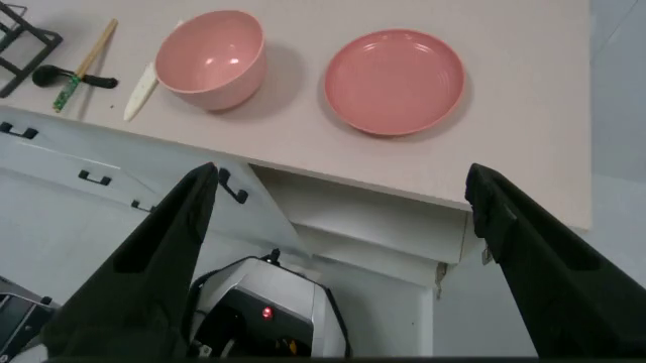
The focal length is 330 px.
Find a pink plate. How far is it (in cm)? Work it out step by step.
Location: (396, 71)
Edge pixels: (325, 88), (463, 76)
Apparent size = √((463 - 325)² + (88 - 76)²) = 139 px
Physical size ≈ 16.9 cm
Depth = focal length · physical size / apparent size = 330 · 16.9 / 139 = 40.1 cm
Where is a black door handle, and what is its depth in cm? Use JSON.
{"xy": [240, 196], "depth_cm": 58.3}
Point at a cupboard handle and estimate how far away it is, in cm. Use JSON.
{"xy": [30, 132], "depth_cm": 68.8}
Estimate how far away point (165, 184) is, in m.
0.737
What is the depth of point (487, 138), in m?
0.368
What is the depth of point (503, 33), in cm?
42.9
